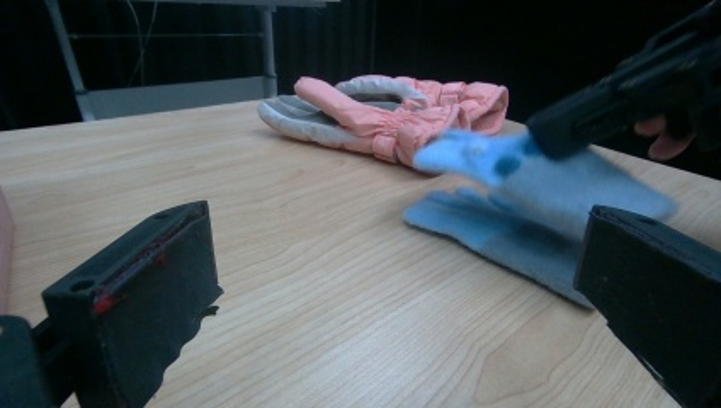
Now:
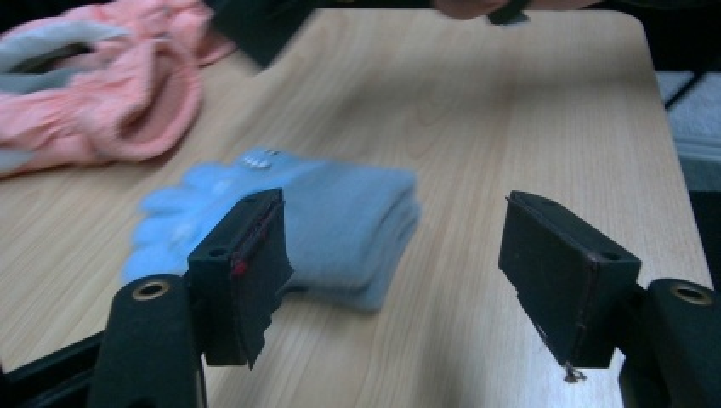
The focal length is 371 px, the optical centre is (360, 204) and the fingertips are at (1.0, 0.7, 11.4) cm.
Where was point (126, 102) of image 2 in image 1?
[434, 130]
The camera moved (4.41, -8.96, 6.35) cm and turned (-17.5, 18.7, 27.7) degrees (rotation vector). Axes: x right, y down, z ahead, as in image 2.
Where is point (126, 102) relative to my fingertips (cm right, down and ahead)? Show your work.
In image 1: (434, 130)
Lens distortion: small
Without the rotation = (434, 130) rotated by (17.5, -18.7, -27.7) degrees = (238, 3)
Parallax in x = 238 - 126 = 112 px
Pixels from centre = 238 - 360 = -122 px
Depth = (focal length * move right - pixels from centre * move ahead) / parallax = (371 * 4.41 - (-122) * 6.35) / 112 = (1636.11 - (-774.7)) / 112 = 2410.81 / 112 = 21.5 cm
Right of the camera ≈ -13.7 cm
Down from the camera ≈ -6.0 cm
Offset = (right, down, depth) - fingertips = (-13.7, -6.0, 21.5) - (1.0, 0.7, 11.4) = (-14.7, -6.7, 10.1) cm
Is that point where the fingertips would close? no
